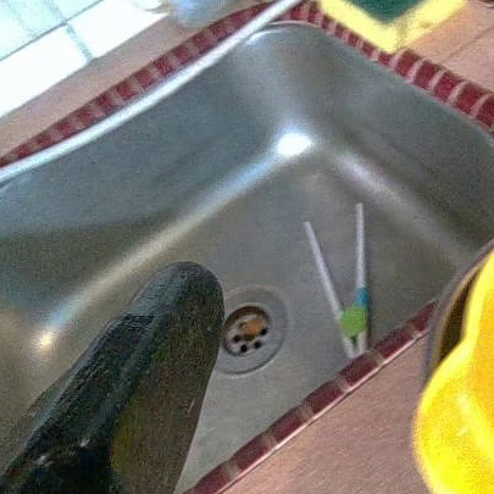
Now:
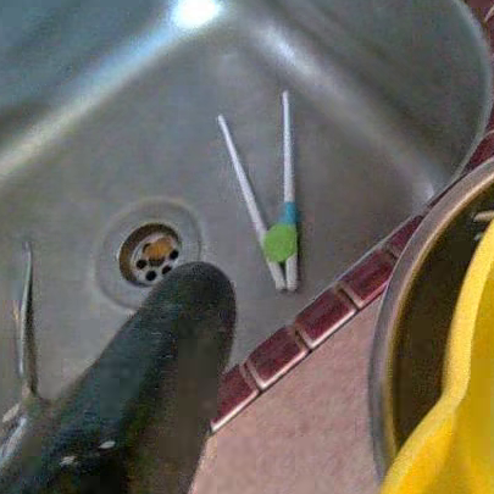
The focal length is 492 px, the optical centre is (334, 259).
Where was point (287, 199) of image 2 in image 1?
[359, 286]
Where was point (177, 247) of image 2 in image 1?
[267, 325]
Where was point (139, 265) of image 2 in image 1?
[235, 339]
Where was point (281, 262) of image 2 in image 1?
[353, 337]
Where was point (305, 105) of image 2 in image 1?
[375, 213]
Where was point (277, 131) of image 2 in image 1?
[352, 233]
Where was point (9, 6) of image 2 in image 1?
[164, 146]
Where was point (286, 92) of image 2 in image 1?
[360, 203]
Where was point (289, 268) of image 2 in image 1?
[360, 342]
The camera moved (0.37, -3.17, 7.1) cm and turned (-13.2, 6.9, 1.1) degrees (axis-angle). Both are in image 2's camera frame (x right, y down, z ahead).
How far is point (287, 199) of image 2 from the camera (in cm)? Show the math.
Same point in image 1: (359, 286)
Lens distortion: small
Corrected for the turn = (359, 286) rotated by (13.2, -6.9, -1.1) degrees = (299, 172)
Shift in y = 172 - 199 = -27 px
Pixels from centre = 172 - 259 = -87 px
Depth = (focal length * move down - pixels from centre * move ahead) / shift = (492 * (-3.17) - (-87) * 7.1) / (-27) = (-1559.64 - (-617.7)) / (-27) = -941.94 / (-27) = 34.9 cm
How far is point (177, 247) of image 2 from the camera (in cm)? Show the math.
Same point in image 1: (267, 325)
Lens distortion: small
Corrected for the turn = (267, 325) rotated by (13.2, -6.9, -1.1) degrees = (206, 213)
Shift in y = 213 - 247 = -34 px
Pixels from centre = 213 - 259 = -46 px
Depth = (focal length * move down - pixels from centre * move ahead) / shift = (492 * (-3.17) - (-46) * 7.1) / (-34) = (-1559.64 - (-326.6)) / (-34) = -1233.04 / (-34) = 36.3 cm
